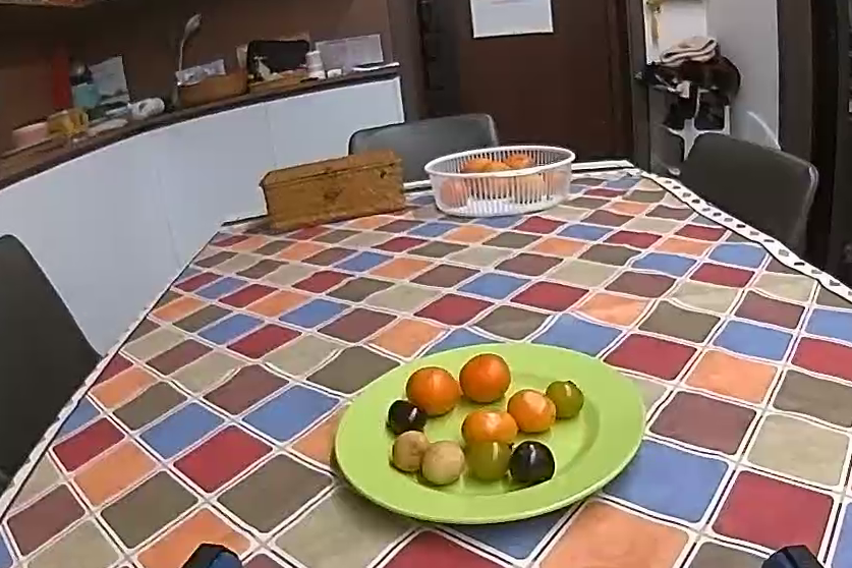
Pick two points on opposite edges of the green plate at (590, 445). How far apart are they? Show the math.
Actual size ≈ 21.7 cm
Opposite edges: (335, 452), (643, 415)
Size in the image = √((643 - 335)² + (452 - 415)²) = 310 px
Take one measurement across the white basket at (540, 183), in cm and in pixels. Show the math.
Actual size ≈ 23.0 cm
Opposite edges: (432, 186), (570, 175)
Size in the image = √((570 - 432)² + (186 - 175)²) = 138 px
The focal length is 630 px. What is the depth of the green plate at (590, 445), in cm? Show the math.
Depth = focal length × actual size / size in the image = 630 × 21.7 / 310 = 44.1 cm
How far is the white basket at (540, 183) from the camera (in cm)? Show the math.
Depth = focal length × actual size / size in the image = 630 × 23.0 / 138 = 105.0 cm
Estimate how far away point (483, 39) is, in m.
2.292
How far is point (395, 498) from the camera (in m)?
0.377
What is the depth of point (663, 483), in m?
0.396
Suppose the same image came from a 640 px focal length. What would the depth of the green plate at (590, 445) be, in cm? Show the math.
Depth = focal length × actual size / size in the image = 640 × 21.7 / 310 = 44.8 cm
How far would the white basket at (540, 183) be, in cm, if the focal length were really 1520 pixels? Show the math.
Depth = focal length × actual size / size in the image = 1520 × 23.0 / 138 = 253.3 cm
